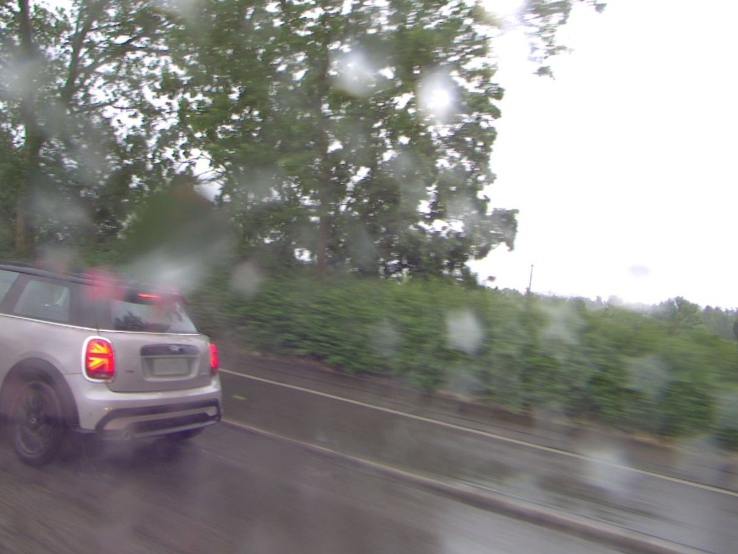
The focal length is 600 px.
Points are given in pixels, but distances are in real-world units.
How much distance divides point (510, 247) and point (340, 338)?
1317cm

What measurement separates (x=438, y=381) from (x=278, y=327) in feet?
10.4

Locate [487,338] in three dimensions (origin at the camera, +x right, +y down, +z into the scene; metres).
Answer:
(1.83, 0.93, 9.62)

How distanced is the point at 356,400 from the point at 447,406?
1.56 m

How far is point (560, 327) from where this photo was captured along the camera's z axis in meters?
9.21

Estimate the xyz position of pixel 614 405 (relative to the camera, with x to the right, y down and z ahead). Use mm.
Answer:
(3315, 1688, 8524)

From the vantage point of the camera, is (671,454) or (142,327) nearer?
(142,327)

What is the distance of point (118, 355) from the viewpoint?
3995 millimetres

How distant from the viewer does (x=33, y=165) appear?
16.2m

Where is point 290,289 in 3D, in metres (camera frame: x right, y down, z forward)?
(-1.57, 0.25, 11.87)

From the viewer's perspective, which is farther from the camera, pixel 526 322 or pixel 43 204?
pixel 43 204

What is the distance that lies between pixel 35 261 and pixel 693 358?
15166 millimetres

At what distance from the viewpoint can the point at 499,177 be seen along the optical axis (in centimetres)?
2194

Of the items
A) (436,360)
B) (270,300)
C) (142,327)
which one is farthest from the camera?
(270,300)

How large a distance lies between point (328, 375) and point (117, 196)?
871 cm

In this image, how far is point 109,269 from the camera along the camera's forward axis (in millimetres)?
13833

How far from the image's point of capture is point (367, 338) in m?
10.4

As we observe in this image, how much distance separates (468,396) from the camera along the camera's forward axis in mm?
9636

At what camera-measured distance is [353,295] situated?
11203 millimetres

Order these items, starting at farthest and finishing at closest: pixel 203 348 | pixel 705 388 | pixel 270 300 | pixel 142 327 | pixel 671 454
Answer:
1. pixel 270 300
2. pixel 705 388
3. pixel 671 454
4. pixel 203 348
5. pixel 142 327

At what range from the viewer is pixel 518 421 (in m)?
8.68

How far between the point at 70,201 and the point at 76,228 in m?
0.89

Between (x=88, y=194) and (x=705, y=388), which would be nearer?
(x=705, y=388)
